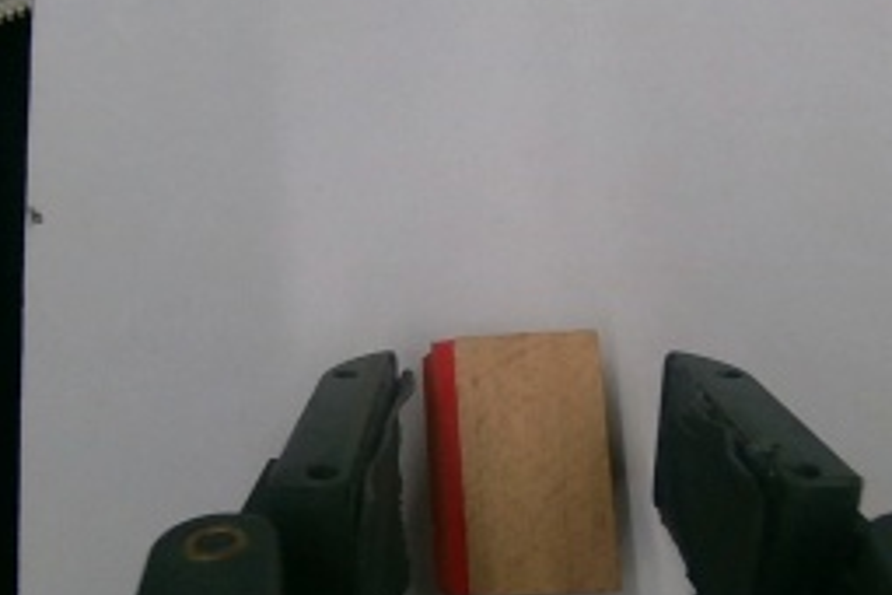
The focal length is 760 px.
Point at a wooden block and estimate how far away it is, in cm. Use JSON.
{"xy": [515, 404], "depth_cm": 10.4}
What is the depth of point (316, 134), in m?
0.13
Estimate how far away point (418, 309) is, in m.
0.12
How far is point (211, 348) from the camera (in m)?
0.12
